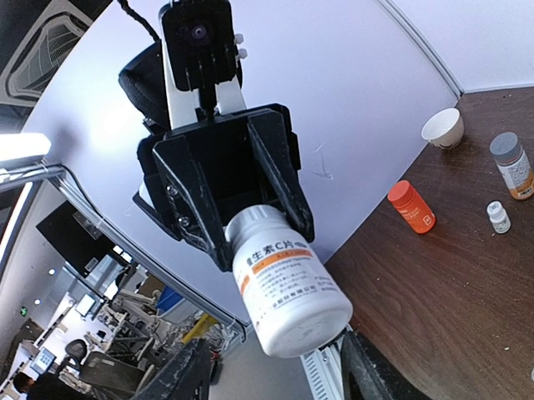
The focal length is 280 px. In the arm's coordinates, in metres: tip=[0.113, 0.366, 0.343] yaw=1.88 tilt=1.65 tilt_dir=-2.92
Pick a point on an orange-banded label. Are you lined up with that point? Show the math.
Orange-banded label: at (280, 256)
Going straight down, the gripper lands at: (275, 349)
Error right in the picture: about 0.025 m
Error up in the picture: about 0.012 m
Picture right, in the arm's axes = (cos(yaw), sin(yaw)) = (cos(1.88), sin(1.88)) = (-0.304, 0.953)
Picture up, in the arm's axes = (-sin(yaw), cos(yaw)) = (-0.953, -0.304)
Move = error right * picture right + error up * picture up = 0.025 * (-0.304, 0.953) + 0.012 * (-0.953, -0.304) = (-0.019, 0.020) m
Goal = tip + move = (0.113, 0.366) + (-0.019, 0.020) = (0.094, 0.386) m
Length of the move = sqrt((-0.019)^2 + 0.020^2) = 0.028 m
Lined up (within 0.02 m)? 0.028 >= 0.02, so no
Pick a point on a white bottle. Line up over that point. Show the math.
White bottle: at (497, 214)
Going straight down, the gripper lands at: (275, 349)
Error right in the picture: about 0.201 m
Error up in the picture: about 0.241 m
Picture right, in the arm's axes = (cos(yaw), sin(yaw)) = (cos(1.88), sin(1.88)) = (-0.304, 0.953)
Picture up, in the arm's axes = (-sin(yaw), cos(yaw)) = (-0.953, -0.304)
Move = error right * picture right + error up * picture up = 0.201 * (-0.304, 0.953) + 0.241 * (-0.953, -0.304) = (-0.291, 0.118) m
Goal = tip + move = (0.113, 0.366) + (-0.291, 0.118) = (-0.178, 0.484) m
Length of the move = sqrt((-0.291)^2 + 0.118^2) = 0.314 m
Lined up already (within 0.02 m)? 0.314 >= 0.02, so no
